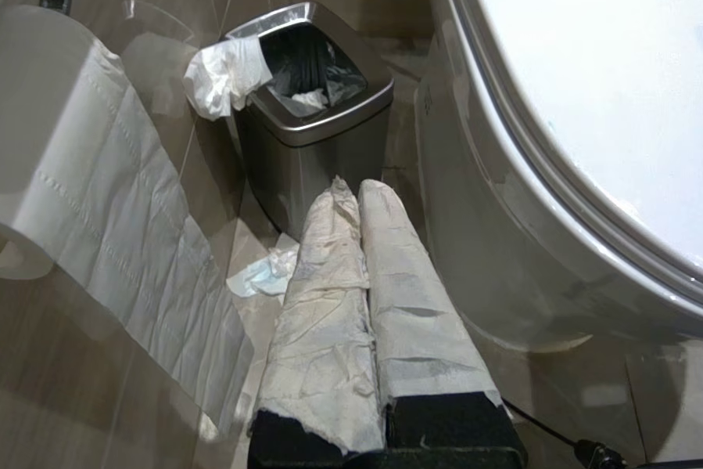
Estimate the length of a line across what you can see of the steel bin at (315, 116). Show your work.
Actual size ≈ 21.7 cm
Endpoints: (238, 132), (393, 101)
Size in pixels = √((393 - 238)² + (132 - 101)²) = 158 px
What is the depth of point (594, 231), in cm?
37.2
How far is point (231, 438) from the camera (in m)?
0.71
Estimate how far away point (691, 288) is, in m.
0.33
